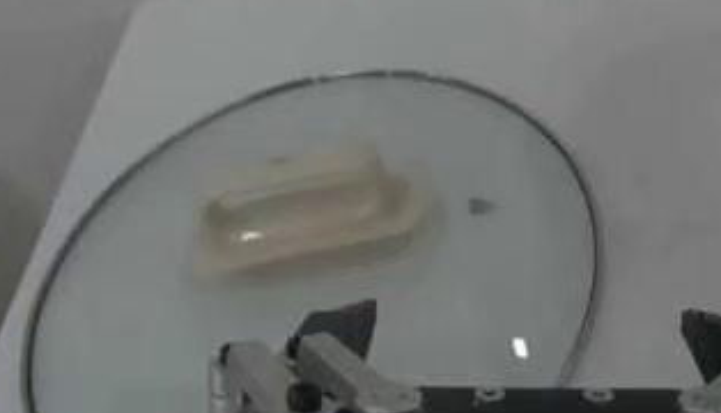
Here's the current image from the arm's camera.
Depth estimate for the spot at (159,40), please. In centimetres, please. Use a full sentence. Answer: The z-distance from the camera to the spot at (159,40) is 56.0 cm.
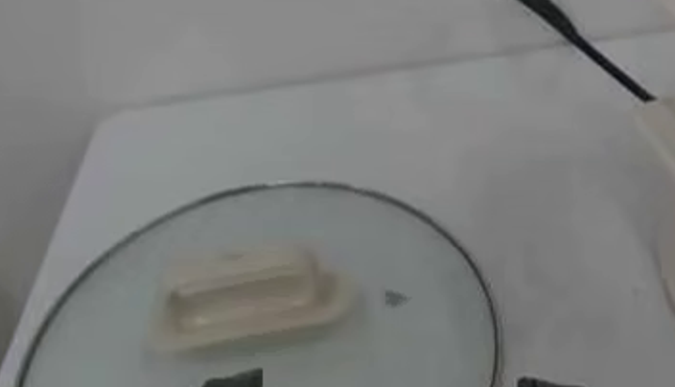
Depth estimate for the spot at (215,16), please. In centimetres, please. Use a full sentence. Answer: The z-distance from the camera to the spot at (215,16) is 55.3 cm.
